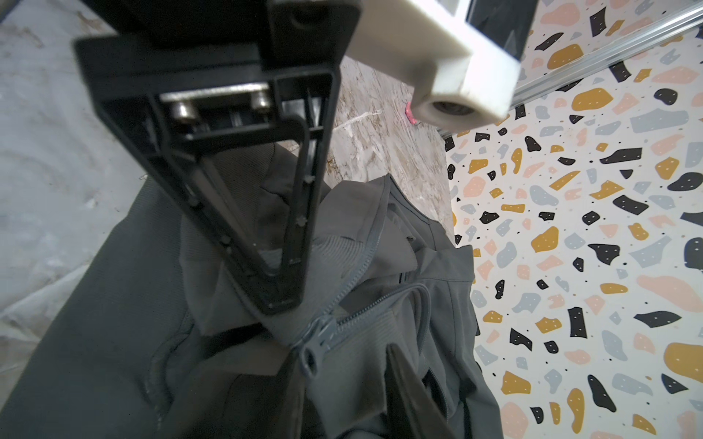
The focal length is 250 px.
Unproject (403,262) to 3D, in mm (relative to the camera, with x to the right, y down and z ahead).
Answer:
(70, 51, 298)

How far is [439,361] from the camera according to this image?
31.5cm

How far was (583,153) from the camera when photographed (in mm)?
551

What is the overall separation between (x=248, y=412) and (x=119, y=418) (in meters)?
0.069

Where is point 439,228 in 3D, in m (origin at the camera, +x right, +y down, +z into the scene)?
(0.200, 0.022, 0.525)

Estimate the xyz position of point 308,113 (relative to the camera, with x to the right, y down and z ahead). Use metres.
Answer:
(-0.012, -0.030, 0.075)

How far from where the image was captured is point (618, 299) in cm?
45.5

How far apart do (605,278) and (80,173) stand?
2.443ft

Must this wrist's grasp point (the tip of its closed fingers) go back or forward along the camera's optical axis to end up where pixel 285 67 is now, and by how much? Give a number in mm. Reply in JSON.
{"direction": "back", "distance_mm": 27}

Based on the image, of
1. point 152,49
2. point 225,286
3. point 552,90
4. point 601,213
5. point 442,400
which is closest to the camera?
point 152,49

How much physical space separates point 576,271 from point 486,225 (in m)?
0.194

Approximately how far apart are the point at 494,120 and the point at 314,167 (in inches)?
2.92

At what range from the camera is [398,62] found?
0.099m

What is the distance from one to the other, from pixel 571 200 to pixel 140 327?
29.09 inches

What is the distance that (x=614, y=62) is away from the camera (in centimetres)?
55.6

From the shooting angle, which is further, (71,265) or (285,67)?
(71,265)

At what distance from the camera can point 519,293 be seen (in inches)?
21.78

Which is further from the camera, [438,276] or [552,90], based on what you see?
[552,90]

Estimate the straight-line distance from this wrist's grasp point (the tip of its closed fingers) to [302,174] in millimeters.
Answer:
67

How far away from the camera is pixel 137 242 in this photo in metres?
0.150

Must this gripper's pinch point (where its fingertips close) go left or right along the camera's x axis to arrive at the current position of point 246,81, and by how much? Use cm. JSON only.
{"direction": "left", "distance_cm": 2.6}

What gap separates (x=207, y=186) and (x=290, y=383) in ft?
0.207

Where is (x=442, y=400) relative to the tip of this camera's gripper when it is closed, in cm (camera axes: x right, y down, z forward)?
(11.2, 14.7, 18.9)

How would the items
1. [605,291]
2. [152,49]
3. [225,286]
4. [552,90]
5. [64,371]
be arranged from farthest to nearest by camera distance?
[552,90] > [605,291] > [64,371] > [225,286] > [152,49]

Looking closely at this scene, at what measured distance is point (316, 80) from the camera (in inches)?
2.78

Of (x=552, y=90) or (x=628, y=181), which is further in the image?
(x=552, y=90)

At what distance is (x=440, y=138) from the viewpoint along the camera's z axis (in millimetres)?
727
